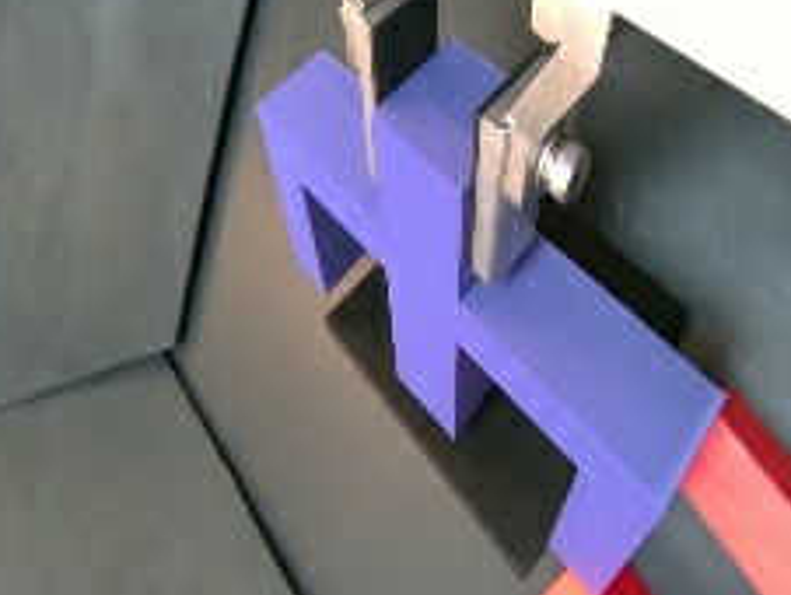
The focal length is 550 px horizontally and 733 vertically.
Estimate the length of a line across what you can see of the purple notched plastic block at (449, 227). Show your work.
Actual span ≈ 15.5 cm
Edges: (306, 63), (675, 485)
Span in the image = sqrt((675 - 306)^2 + (485 - 63)^2) = 561 px
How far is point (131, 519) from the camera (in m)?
0.365
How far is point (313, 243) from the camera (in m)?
0.215
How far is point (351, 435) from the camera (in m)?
0.299
